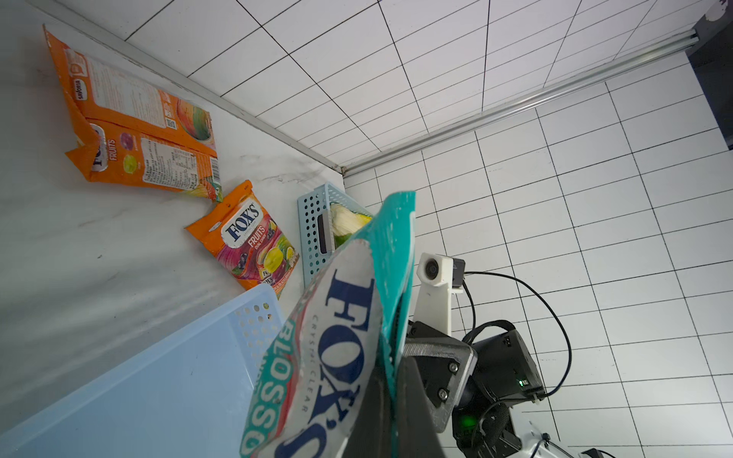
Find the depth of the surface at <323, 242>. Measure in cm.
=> 51.8 centimetres
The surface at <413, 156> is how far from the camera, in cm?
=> 77.1 centimetres
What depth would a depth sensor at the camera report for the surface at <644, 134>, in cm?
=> 60.7 centimetres
